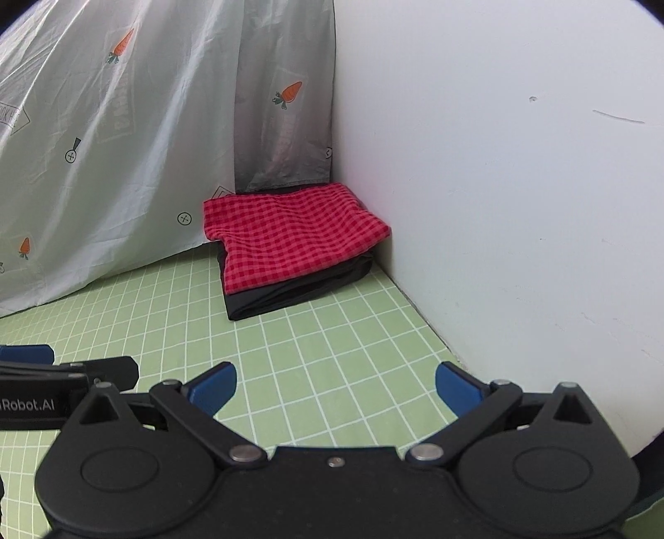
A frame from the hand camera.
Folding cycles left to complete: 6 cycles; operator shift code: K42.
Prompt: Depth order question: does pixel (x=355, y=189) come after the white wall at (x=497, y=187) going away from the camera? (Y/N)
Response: Y

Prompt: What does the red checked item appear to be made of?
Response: It appears to be made of soft woven fabric.

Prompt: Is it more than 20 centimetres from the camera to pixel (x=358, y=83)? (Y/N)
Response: Y

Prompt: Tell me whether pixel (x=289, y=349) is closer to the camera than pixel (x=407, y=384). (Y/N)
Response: N

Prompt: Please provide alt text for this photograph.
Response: A black gripper with blue fingertips faces folded red checked and black cloth on a green gridded surface beside a white wall.

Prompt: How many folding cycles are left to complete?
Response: 6 cycles

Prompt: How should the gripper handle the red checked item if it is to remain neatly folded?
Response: It should grasp all the folded layers together and lift slowly, keeping the item level.

